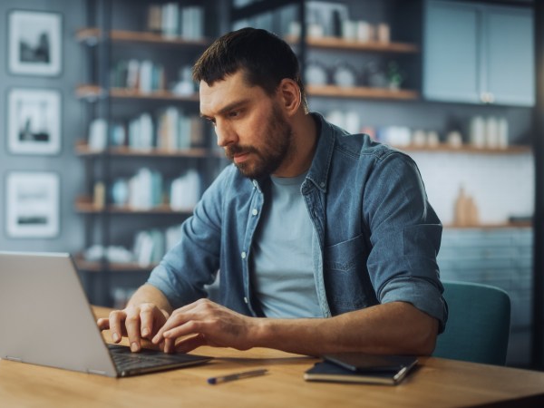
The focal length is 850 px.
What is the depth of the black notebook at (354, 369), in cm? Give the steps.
Edge pixels: (309, 367), (410, 371)
Physical span across the line of sight ≈ 16.5 cm
Apparent span = √((410 - 309)² + (371 - 367)²) = 101 px
Depth = focal length · physical span / apparent span = 850 · 16.5 / 101 = 138.9 cm
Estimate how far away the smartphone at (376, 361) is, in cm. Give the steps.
Edge pixels: (322, 358), (416, 362)
Physical span across the line of sight ≈ 16.0 cm
Apparent span = √((416 - 322)² + (362 - 358)²) = 94 px
Depth = focal length · physical span / apparent span = 850 · 16.0 / 94 = 144.7 cm
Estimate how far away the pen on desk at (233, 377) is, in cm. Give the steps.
Edge pixels: (206, 382), (268, 370)
Physical span across the line of sight ≈ 10.4 cm
Apparent span = √((268 - 206)² + (382 - 370)²) = 63 px
Depth = focal length · physical span / apparent span = 850 · 10.4 / 63 = 140.3 cm
